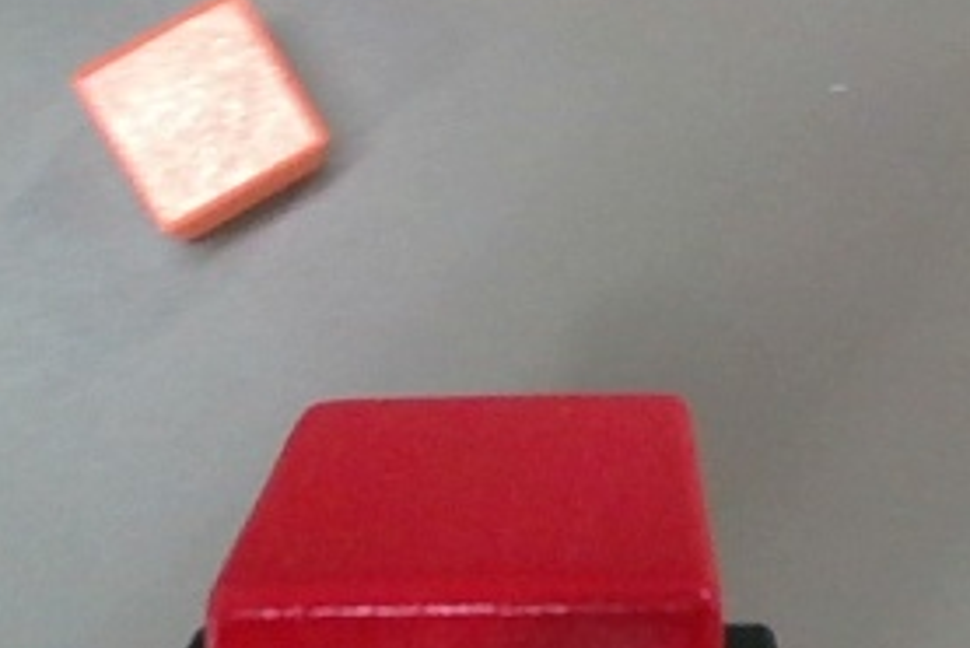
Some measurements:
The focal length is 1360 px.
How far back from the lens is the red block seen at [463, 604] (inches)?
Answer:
5.1 inches.
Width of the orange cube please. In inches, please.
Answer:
2.0 inches.
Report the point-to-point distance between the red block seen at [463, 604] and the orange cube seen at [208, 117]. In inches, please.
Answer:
10.2 inches.
